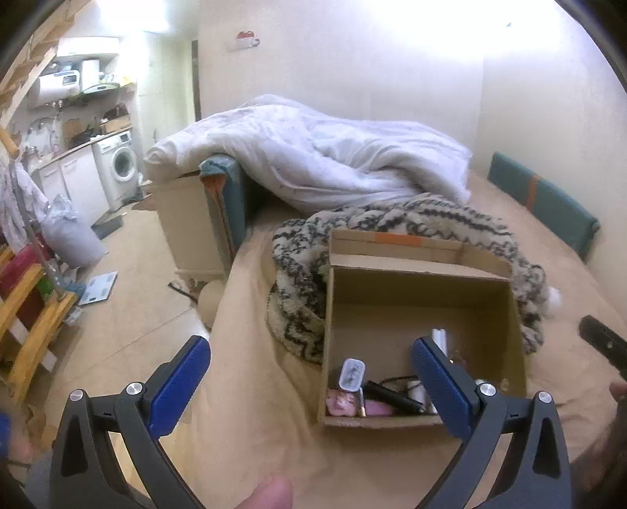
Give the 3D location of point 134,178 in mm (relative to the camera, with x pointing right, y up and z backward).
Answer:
(-2014, 1009, -2085)

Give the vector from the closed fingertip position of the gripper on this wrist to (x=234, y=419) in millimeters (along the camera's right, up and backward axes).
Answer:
(-103, -173, -139)

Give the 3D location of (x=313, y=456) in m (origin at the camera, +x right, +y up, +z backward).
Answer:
(0.004, -0.238, -0.234)

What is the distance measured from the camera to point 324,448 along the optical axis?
0.24 m

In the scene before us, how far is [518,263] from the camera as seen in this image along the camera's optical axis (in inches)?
16.56

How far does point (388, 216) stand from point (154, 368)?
3.210ft

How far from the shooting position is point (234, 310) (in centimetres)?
43.1

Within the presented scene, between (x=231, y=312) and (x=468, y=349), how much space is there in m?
0.43

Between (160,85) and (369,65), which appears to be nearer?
(369,65)

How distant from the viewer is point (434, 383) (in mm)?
81

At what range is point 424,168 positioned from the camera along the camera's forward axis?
2.184 feet

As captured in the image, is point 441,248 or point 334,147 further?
point 334,147

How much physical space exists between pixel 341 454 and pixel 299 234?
0.39 meters

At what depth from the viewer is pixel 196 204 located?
2.439 feet

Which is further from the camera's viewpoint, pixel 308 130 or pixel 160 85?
pixel 160 85

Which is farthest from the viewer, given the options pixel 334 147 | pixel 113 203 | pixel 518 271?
pixel 113 203

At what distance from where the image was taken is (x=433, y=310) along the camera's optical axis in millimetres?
367

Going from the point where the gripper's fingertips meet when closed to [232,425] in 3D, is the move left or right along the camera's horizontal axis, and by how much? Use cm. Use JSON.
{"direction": "left", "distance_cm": 10.4}

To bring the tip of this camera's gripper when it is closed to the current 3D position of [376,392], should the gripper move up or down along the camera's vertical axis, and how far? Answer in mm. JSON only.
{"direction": "down", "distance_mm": 136}

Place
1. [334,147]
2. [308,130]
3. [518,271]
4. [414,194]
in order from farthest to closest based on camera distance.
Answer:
1. [308,130]
2. [334,147]
3. [414,194]
4. [518,271]

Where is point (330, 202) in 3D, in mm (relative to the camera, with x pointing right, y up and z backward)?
(52, 167, -614)

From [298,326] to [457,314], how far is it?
0.28 m

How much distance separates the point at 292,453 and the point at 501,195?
1.52m

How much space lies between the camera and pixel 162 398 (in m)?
0.06

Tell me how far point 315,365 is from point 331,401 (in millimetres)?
66

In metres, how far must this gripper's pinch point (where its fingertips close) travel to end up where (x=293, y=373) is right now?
0.24

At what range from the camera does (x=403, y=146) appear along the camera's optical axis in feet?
2.24
